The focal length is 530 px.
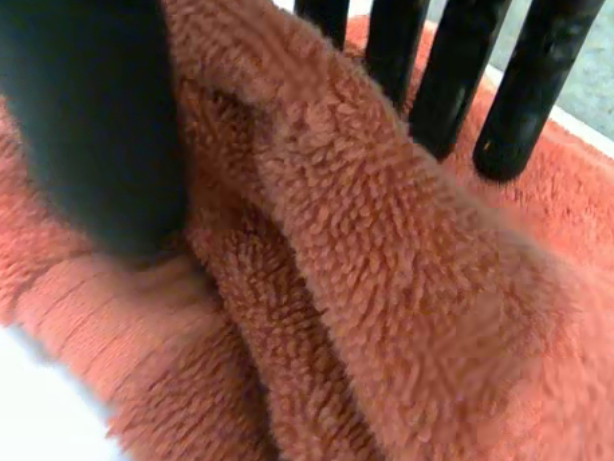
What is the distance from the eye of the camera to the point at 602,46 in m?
0.535

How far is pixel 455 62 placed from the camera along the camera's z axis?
132mm

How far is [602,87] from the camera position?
544mm

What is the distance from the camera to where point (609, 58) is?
1.749 feet

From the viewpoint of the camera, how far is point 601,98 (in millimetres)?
548
